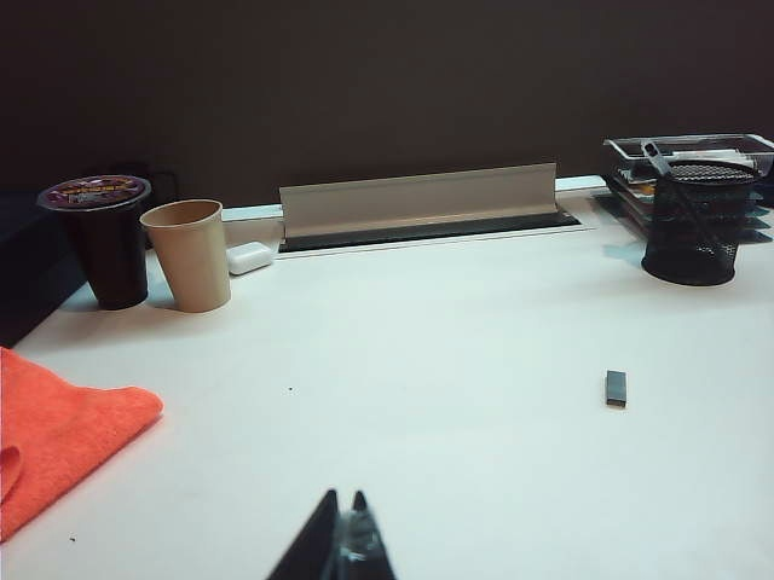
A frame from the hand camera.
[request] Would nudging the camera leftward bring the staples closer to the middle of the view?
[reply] no
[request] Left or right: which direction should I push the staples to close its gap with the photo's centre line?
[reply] left
